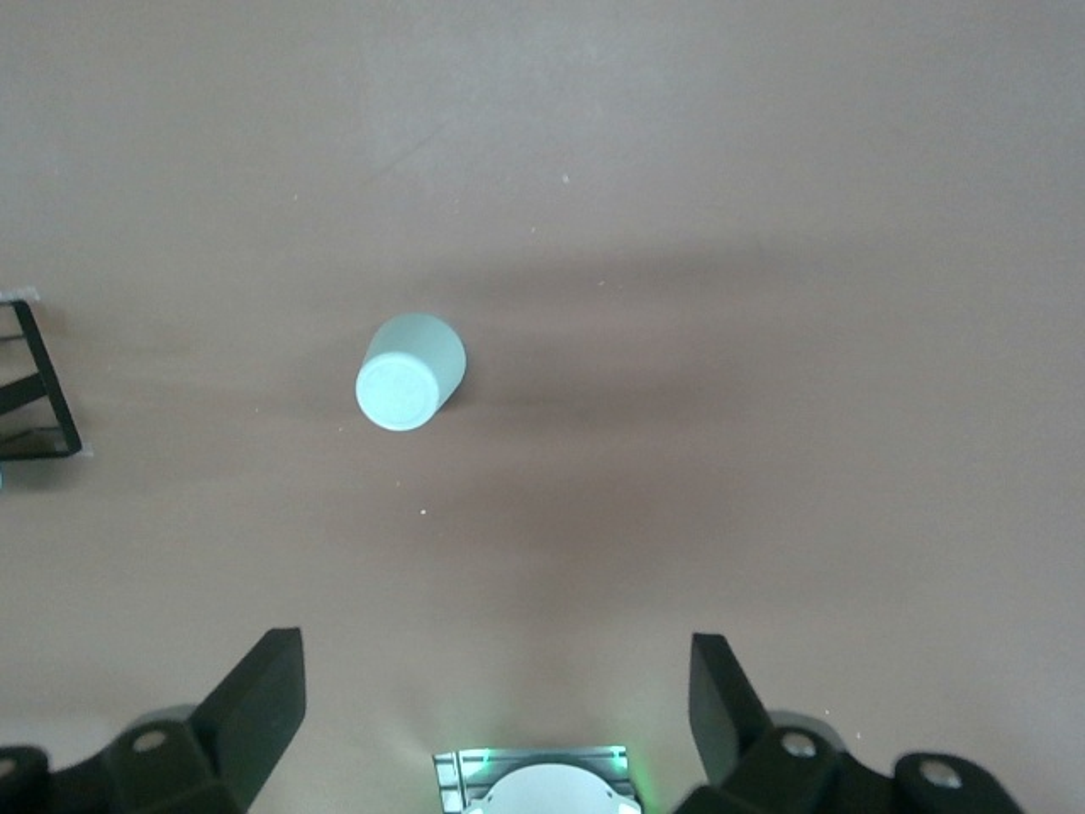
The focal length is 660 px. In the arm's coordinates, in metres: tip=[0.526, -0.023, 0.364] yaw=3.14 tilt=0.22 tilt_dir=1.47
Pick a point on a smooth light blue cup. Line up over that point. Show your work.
Smooth light blue cup: pixel (416, 356)
Going straight down, the gripper lands at: (538, 330)
Offset right in the image ≈ -0.080 m
Offset up in the image ≈ 0.000 m
Image right, in the arm's axes = (cos(yaw), sin(yaw)) = (cos(3.14), sin(3.14)) = (-1.000, 0.002)
Image up, in the arm's axes = (-sin(yaw), cos(yaw)) = (-0.002, -1.000)
Move = offset right × image right + offset up × image up = -0.080 × (-1.000, 0.002) + 0.000 × (-0.002, -1.000) = (0.080, 0.000) m
New position = tip + move = (0.526, -0.023) + (0.080, 0.000) = (0.606, -0.023) m
Length of the move = √(0.080² + 0.000²) = 0.080 m
Lined up before moving (within 0.02 m)? 0.080 ≥ 0.02, so no
